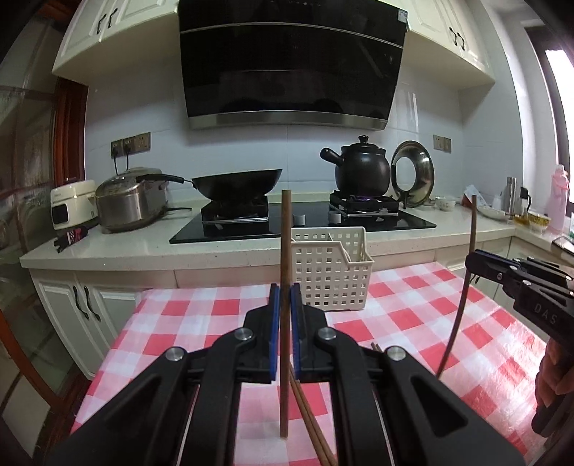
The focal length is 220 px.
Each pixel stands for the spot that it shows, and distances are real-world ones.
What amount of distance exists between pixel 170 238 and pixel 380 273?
1.885ft

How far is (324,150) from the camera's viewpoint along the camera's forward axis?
70.4cm

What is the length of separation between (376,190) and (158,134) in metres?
1.003

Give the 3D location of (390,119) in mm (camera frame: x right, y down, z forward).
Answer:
(556, -614, 1000)

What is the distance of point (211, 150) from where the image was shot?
0.946 meters

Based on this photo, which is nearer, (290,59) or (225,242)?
(225,242)

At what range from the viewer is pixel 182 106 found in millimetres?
858

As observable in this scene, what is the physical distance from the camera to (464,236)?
550mm

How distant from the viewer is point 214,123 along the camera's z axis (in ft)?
2.735

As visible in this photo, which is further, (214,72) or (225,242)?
(214,72)

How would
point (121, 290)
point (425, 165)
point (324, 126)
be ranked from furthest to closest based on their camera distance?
point (324, 126)
point (425, 165)
point (121, 290)

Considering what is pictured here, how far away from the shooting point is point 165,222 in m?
0.754

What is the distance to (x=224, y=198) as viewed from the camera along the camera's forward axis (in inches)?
26.14

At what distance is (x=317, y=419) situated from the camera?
0.633 feet

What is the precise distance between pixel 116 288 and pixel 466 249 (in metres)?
1.122

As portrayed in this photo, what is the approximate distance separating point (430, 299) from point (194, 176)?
3.360ft

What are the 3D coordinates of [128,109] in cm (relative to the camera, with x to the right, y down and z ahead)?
(-81.4, -64.0, 80.5)
